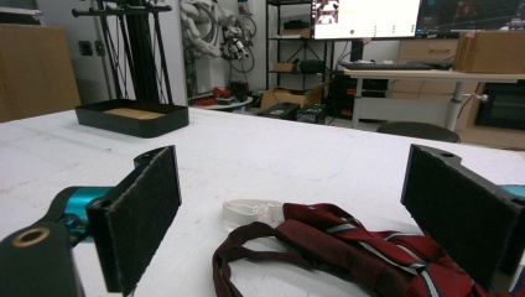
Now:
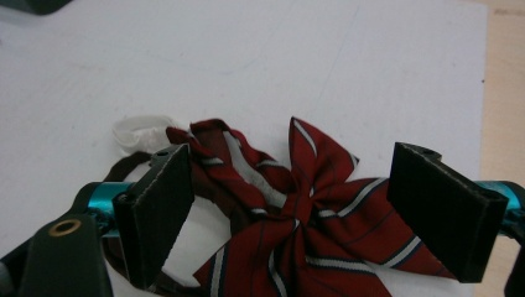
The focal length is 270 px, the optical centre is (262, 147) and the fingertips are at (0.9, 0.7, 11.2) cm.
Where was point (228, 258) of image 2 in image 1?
out of view
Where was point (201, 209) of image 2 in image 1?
[323, 284]
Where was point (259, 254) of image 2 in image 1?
out of view
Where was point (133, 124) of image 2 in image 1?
[245, 202]
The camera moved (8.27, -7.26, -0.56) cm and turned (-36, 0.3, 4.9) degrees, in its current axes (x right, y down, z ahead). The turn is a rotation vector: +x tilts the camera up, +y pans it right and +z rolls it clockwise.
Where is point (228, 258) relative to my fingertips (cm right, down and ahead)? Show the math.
Same point in image 1: out of view, so can't triangulate
Estimated depth: about 13.6 cm
Right of the camera = (x - centre x) * depth / focal length = (228 - 262) * 13.6 / 270 = -1.7 cm
Down from the camera = (y - centre y) * depth / focal length = (258 - 147) * 13.6 / 270 = 5.6 cm
From the fingertips = (right, down, depth) - fingertips = (-1.7, 5.6, 13.6) - (0.9, 0.7, 11.2) = (-2.6, 4.9, 2.4) cm
Between the fingers? no
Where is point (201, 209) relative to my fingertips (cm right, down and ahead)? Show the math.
Same point in image 1: (323, 284)
Lens distortion: small
Corrected for the turn = (323, 284) rotated by (36, -0.3, -4.9) degrees = (319, 99)
Parallax in x = 319 - 201 = 118 px
Pixels from centre = 319 - 262 = 57 px
Depth = (focal length * move right - pixels from centre * move ahead) / parallax = (270 * 8.27 - 57 * (-0.56)) / 118 = (2232.9 - (-31.92)) / 118 = 2264.82 / 118 = 19.2 cm
Right of the camera = (x - centre x) * depth / focal length = (201 - 262) * 19.2 / 270 = -4.3 cm
Down from the camera = (y - centre y) * depth / focal length = (209 - 147) * 19.2 / 270 = 4.4 cm
From the fingertips = (right, down, depth) - fingertips = (-4.3, 4.4, 19.2) - (0.9, 0.7, 11.2) = (-5.2, 3.7, 8.0) cm
Between the fingers? no
